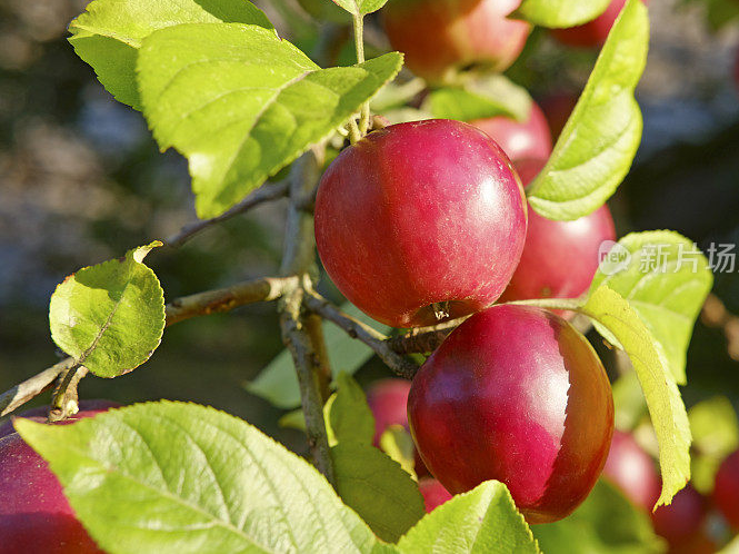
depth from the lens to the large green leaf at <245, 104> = 350 mm
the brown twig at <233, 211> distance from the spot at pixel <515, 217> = 136 mm
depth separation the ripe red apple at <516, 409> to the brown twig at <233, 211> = 99 mm
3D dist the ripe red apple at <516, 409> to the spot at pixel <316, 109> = 116 mm
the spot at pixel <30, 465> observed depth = 390 mm
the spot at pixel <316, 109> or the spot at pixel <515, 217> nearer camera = The spot at pixel <316, 109>
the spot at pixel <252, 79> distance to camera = 357 mm
